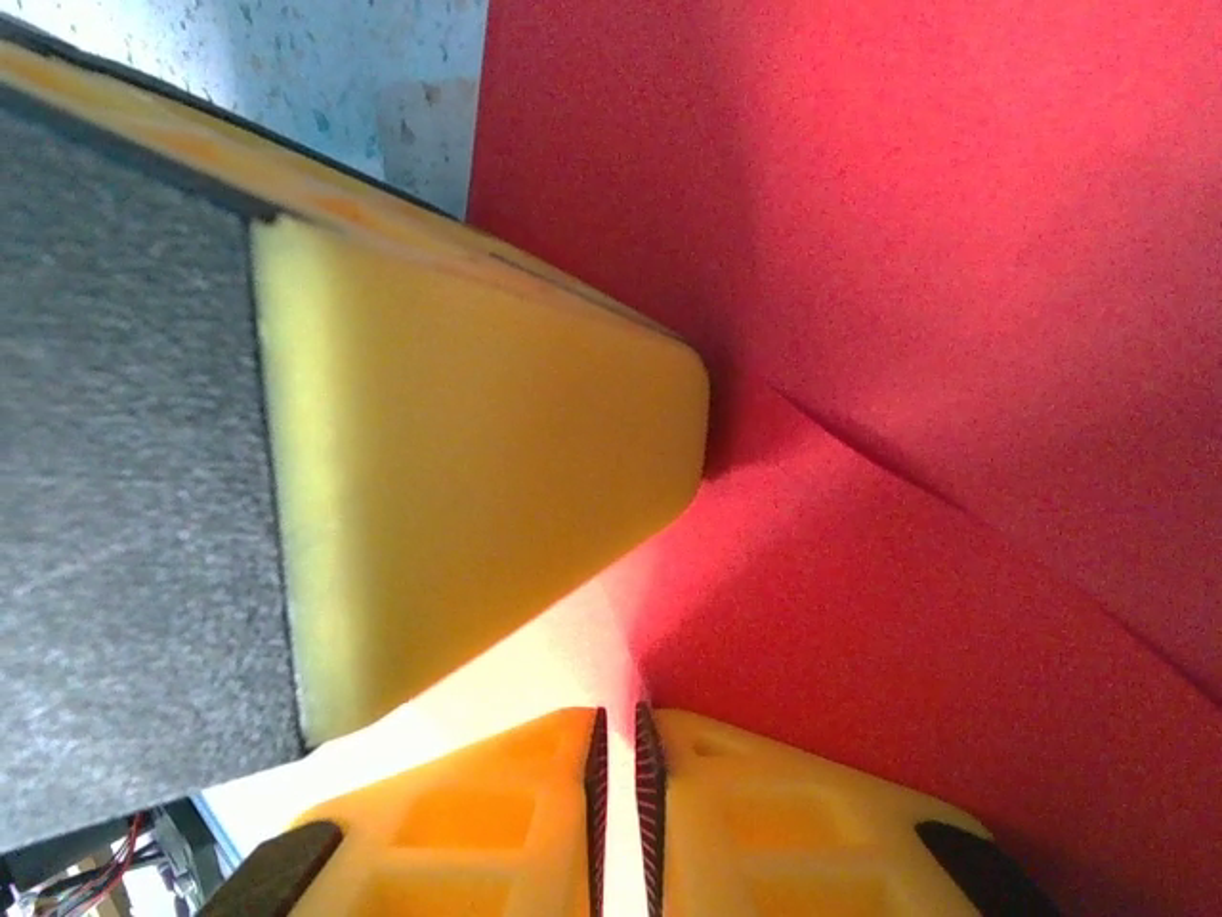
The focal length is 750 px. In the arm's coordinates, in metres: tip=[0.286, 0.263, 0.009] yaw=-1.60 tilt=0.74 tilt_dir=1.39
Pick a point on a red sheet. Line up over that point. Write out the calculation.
Red sheet: pixel (936, 218)
Going straight down, the gripper lands at: (643, 729)
Error right in the image ≈ 0.029 m
Error up in the image ≈ 0.062 m
Image right, in the arm's axes = (cos(yaw), sin(yaw)) = (cos(-1.60), sin(-1.60)) = (-0.029, -1.000)
Image up, in the arm's axes = (-sin(yaw), cos(yaw)) = (1.000, -0.029)
Move = error right · image right + error up · image up = 0.029 · (-0.029, -1.000) + 0.062 · (1.000, -0.029) = (0.061, -0.031) m
Target = tip + move = (0.286, 0.263) + (0.061, -0.031) = (0.347, 0.232) m
Length of the move = √(0.061² + (-0.031)²) = 0.068 m
Lined up already (within 0.02 m)? 0.068 ≥ 0.02, so no
